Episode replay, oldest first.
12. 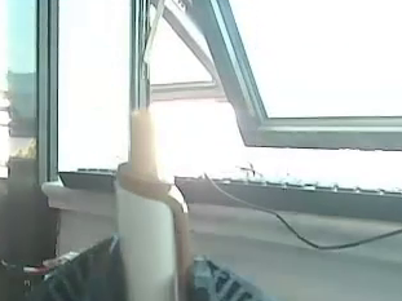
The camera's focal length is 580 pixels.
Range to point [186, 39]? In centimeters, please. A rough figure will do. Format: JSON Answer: {"value_cm": 120}
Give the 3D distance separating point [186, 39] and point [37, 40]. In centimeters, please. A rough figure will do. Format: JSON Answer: {"value_cm": 47}
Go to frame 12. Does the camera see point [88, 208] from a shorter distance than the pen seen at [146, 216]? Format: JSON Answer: {"value": false}
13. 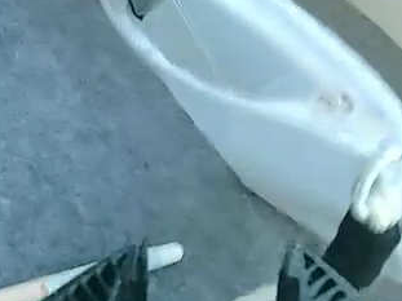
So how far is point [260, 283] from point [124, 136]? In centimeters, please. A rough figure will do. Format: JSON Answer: {"value_cm": 13}
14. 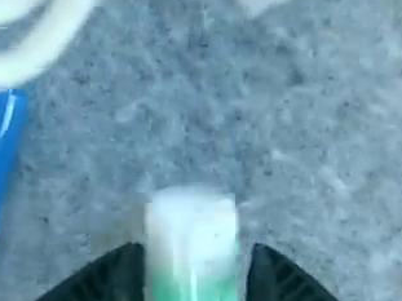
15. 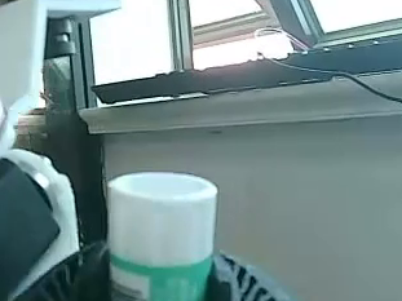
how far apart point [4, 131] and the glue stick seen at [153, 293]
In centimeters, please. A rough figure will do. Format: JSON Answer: {"value_cm": 5}
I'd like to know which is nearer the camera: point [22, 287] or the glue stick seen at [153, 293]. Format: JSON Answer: {"value": "glue stick seen at [153, 293]"}
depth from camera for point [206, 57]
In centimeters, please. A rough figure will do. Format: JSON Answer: {"value_cm": 140}
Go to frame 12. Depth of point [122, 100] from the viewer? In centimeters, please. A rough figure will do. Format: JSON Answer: {"value_cm": 89}
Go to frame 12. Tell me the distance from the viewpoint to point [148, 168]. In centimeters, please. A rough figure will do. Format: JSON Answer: {"value_cm": 12}
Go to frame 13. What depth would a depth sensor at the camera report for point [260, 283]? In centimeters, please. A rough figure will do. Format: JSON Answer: {"value_cm": 34}
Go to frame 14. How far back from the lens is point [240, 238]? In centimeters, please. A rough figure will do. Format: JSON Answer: {"value_cm": 15}
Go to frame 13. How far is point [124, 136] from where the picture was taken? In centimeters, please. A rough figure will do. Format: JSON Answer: {"value_cm": 39}
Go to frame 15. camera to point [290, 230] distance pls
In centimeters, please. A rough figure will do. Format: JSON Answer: {"value_cm": 55}
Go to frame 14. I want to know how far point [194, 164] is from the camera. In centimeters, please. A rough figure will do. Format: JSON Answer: {"value_cm": 15}
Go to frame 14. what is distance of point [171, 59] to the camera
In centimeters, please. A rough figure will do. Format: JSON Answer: {"value_cm": 14}
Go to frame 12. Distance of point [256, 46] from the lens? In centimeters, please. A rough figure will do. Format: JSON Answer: {"value_cm": 104}
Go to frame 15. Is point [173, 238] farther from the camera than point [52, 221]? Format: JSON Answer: {"value": false}
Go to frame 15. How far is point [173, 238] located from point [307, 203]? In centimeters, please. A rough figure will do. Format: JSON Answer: {"value_cm": 43}
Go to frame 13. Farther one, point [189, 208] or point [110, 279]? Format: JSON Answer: {"value": "point [189, 208]"}
